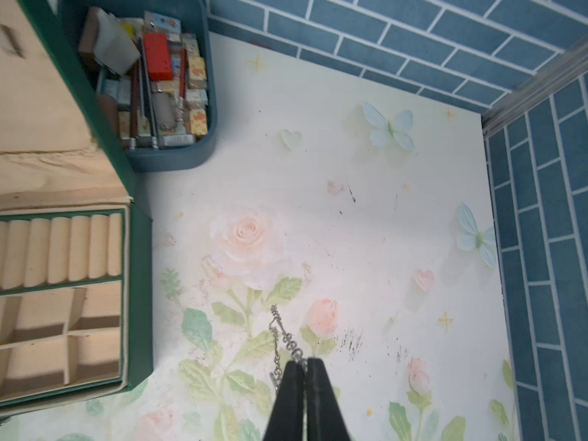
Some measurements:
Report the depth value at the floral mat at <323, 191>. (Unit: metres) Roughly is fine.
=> Its depth is about 0.39 m.
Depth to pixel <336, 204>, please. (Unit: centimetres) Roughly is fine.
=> It's roughly 39 cm from the lens.
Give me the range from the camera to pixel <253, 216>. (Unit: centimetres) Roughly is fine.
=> The camera is 36 cm from pixel <253, 216>.
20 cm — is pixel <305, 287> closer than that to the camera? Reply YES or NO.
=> NO
